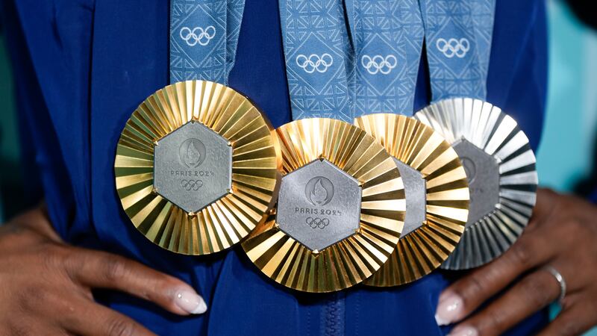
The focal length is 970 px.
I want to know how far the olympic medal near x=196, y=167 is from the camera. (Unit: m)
It's roughly 0.464 m from the lens.
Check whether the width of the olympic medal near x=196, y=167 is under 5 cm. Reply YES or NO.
NO
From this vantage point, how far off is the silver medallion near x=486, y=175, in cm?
Its depth is about 49.8 cm.
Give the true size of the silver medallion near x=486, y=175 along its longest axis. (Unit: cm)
It's 8.1 cm long.
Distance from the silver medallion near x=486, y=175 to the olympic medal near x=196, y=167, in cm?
Just about 15.0 cm.
